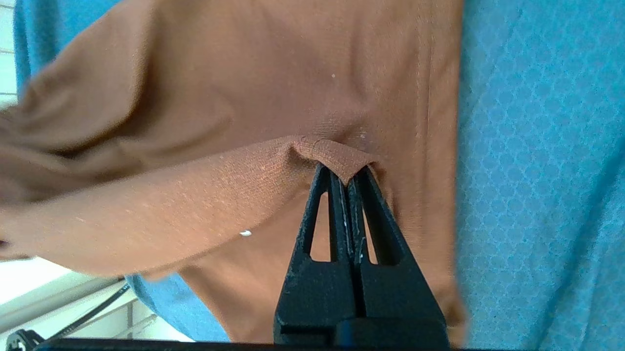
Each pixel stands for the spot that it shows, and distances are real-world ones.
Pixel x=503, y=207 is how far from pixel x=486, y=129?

0.040m.

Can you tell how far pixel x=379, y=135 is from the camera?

0.161m.

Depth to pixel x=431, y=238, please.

0.159m.

